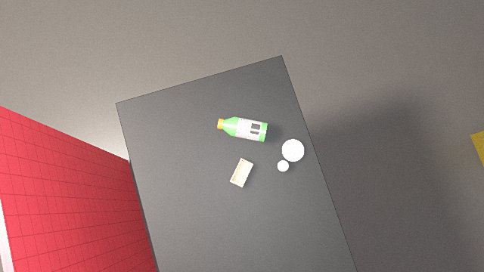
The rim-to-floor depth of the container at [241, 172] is 15 millimetres.
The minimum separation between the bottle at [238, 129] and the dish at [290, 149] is 55 millimetres.
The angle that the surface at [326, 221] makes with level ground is 0 deg.
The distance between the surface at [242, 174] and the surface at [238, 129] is 129 millimetres.
